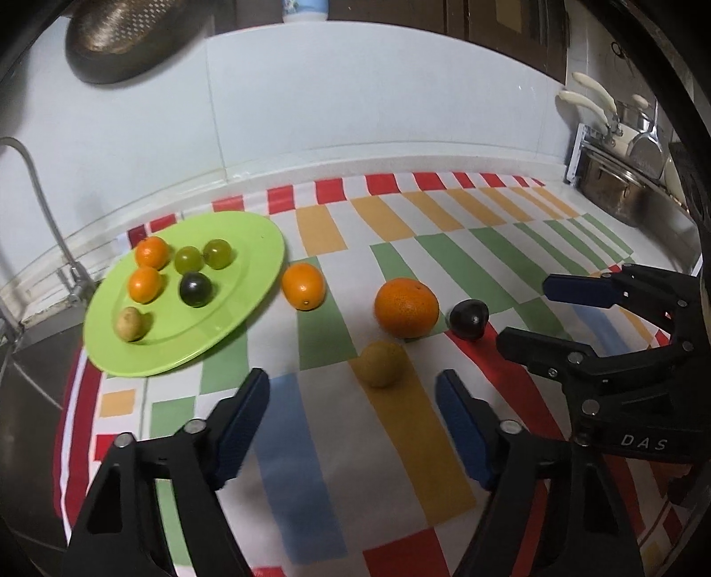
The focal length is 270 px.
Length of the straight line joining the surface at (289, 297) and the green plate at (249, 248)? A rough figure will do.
Approx. 9 centimeters
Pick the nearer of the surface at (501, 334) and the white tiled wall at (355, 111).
The surface at (501, 334)
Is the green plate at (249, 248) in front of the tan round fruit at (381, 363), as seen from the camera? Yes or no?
No
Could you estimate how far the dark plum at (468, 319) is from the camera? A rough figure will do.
Approx. 16 centimeters
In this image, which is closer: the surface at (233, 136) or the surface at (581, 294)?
The surface at (581, 294)
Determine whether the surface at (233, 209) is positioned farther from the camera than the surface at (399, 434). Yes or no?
Yes
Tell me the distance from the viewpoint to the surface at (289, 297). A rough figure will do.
Approx. 19 centimeters
